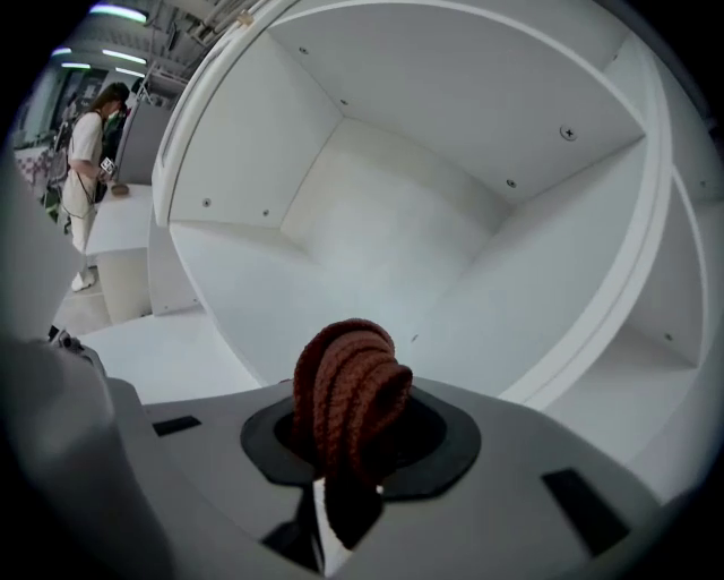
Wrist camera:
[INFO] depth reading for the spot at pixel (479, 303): 15 cm
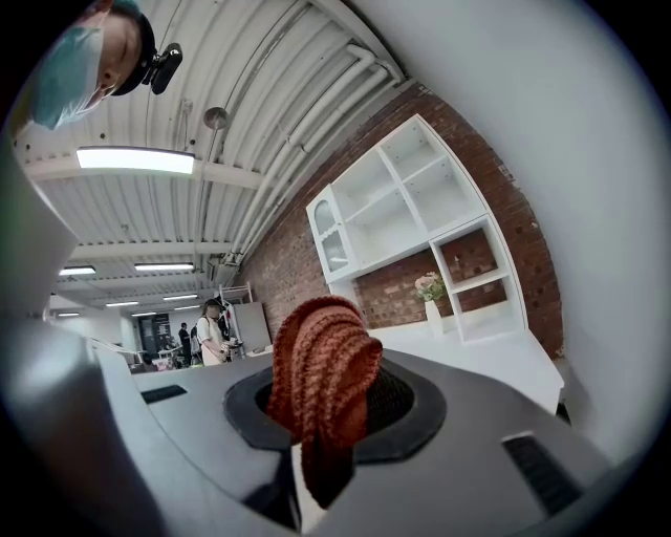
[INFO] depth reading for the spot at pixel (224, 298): 301 cm
